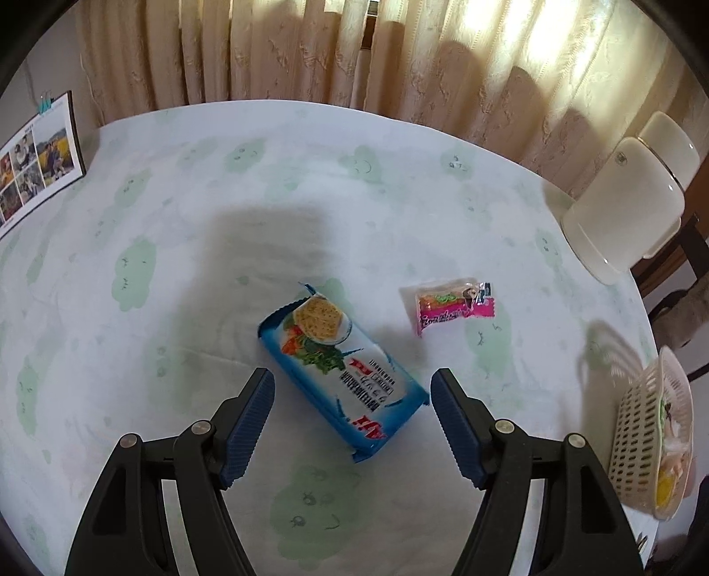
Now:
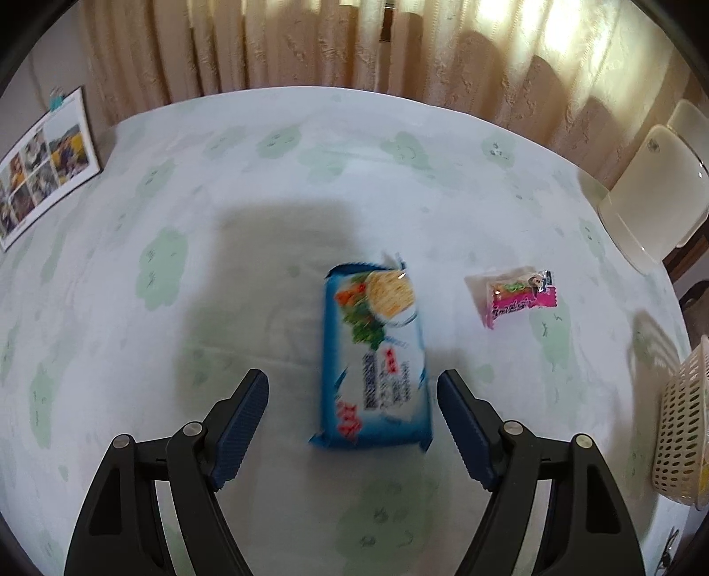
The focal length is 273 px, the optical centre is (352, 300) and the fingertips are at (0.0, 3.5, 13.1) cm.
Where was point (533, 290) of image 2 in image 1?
[466, 302]
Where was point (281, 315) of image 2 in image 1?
[231, 320]
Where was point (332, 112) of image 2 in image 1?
[296, 127]
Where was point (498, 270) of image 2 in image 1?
[435, 282]
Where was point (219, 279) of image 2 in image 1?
[182, 286]
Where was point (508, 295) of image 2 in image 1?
[438, 306]
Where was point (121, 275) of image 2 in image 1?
[99, 279]
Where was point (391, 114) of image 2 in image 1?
[354, 128]
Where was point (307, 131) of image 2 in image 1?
[271, 146]
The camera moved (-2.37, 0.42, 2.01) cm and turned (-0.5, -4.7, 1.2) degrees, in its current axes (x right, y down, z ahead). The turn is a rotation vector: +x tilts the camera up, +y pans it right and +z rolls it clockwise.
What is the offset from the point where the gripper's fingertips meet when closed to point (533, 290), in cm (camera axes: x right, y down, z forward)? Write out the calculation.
Same point in image 1: (466, 302)
Lens distortion: too large to triangulate
Depth ~ 14.6 cm
Right of the camera ~ 11.5 cm
Down from the camera ~ -0.6 cm
Offset = (right, down, depth) - fingertips = (11.5, -0.6, 14.6) - (0.0, 3.5, 13.1) = (11.5, -4.1, 1.5) cm
Is that point where the fingertips would close? no
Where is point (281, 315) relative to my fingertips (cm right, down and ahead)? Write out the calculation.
Same point in image 1: (231, 320)
Lens distortion: too large to triangulate
Depth ~ 14.3 cm
Right of the camera ~ -3.9 cm
Down from the camera ~ 0.8 cm
Offset = (right, down, depth) - fingertips = (-3.9, 0.8, 14.3) - (0.0, 3.5, 13.1) = (-3.9, -2.7, 1.2) cm
Is that point where the fingertips would close? no
